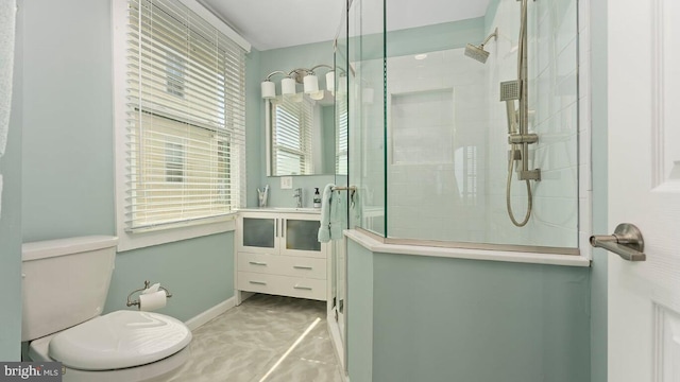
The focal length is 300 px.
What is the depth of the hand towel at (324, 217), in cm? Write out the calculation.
Opposite edges: (327, 184), (323, 243)
Actual size ≈ 37.4 cm
Apparent size = √((327 - 323)² + (243 - 184)²) = 59 px
Depth = focal length × actual size / apparent size = 300 × 37.4 / 59 = 190.2 cm
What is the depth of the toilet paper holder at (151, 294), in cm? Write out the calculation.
Opposite edges: (128, 296), (172, 296)
Actual size ≈ 24.2 cm
Apparent size = 172 - 128 = 44 px
Depth = focal length × actual size / apparent size = 300 × 24.2 / 44 = 165.0 cm
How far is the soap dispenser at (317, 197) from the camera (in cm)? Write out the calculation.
Opposite edges: (317, 187), (317, 208)
Actual size ≈ 18.6 cm
Apparent size = 208 - 187 = 21 px
Depth = focal length × actual size / apparent size = 300 × 18.6 / 21 = 265.7 cm
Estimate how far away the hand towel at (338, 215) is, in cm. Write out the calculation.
Opposite edges: (340, 190), (337, 240)
Actual size ≈ 31.7 cm
Apparent size = √((340 - 337)² + (240 - 190)²) = 50 px
Depth = focal length × actual size / apparent size = 300 × 31.7 / 50 = 190.2 cm
